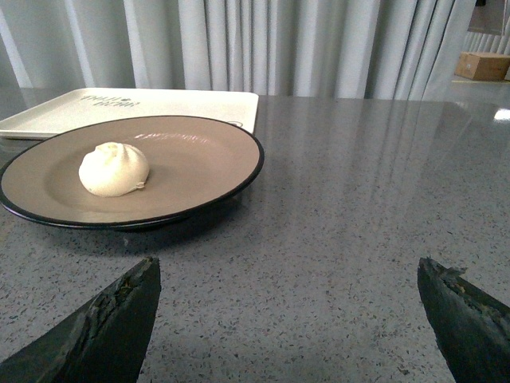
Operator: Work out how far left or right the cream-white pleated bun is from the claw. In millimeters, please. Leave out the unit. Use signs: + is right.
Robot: -125
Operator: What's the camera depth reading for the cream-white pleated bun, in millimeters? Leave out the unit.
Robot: 262
